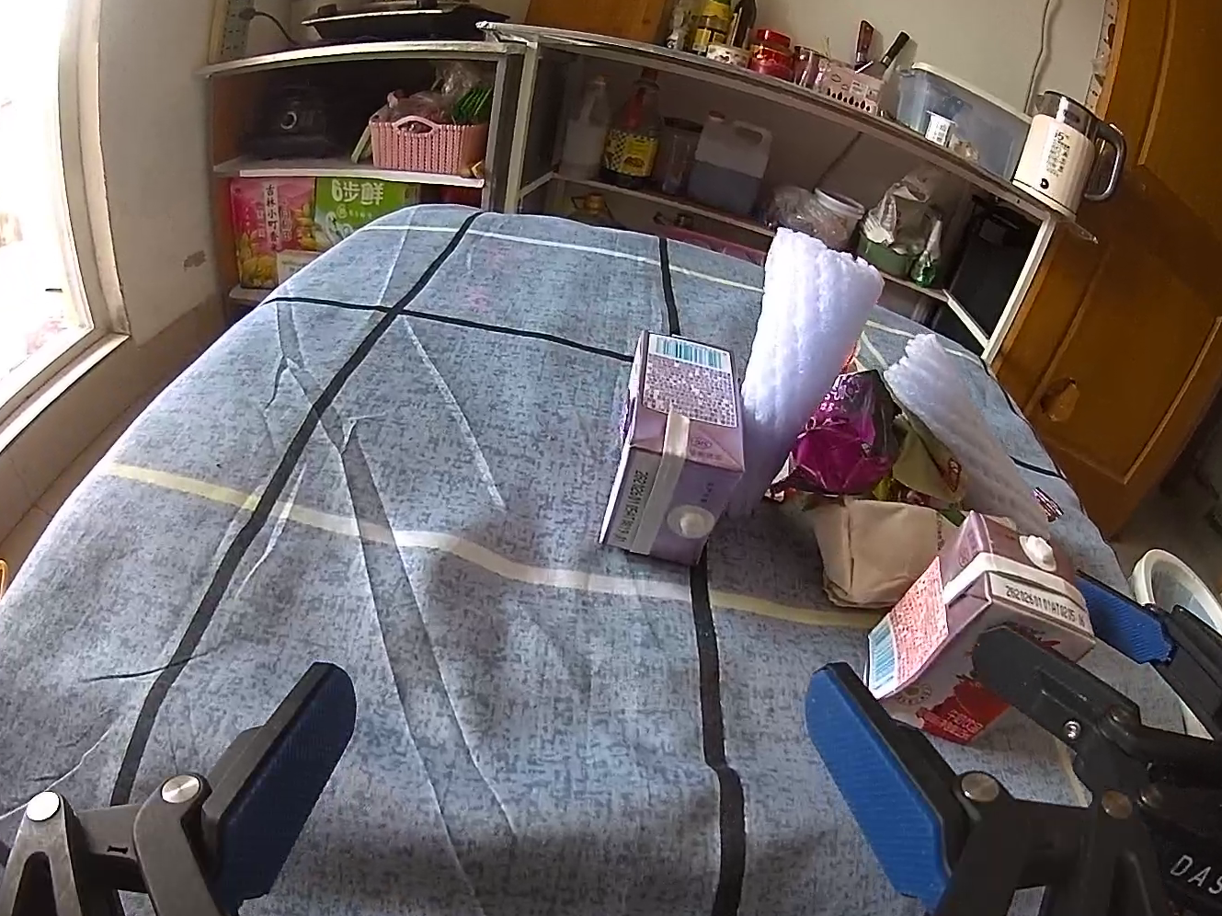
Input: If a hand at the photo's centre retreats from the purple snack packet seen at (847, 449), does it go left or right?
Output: left
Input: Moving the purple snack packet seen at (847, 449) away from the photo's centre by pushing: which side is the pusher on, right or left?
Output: left
